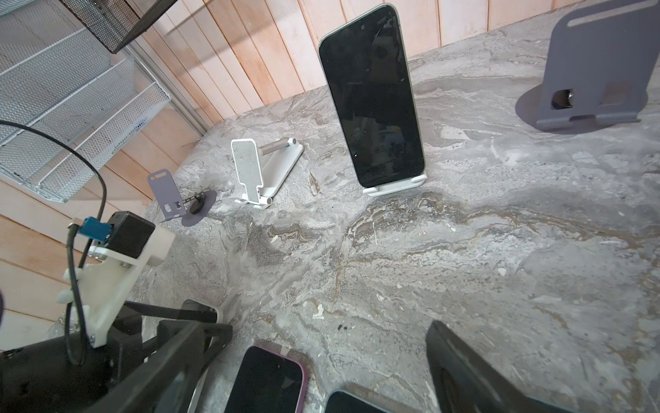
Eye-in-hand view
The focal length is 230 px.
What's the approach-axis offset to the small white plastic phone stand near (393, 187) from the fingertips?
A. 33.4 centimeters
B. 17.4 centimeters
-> B
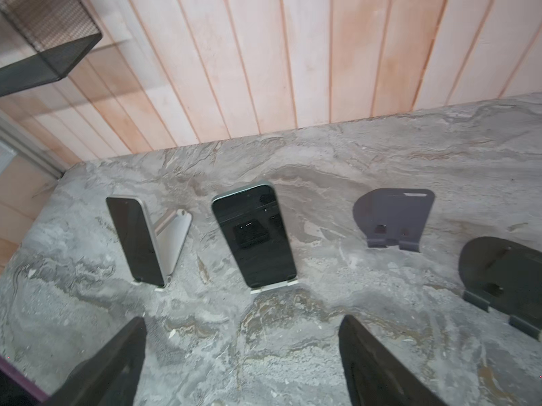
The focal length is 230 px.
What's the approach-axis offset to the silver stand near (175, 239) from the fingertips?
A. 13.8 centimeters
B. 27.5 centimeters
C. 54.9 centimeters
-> B
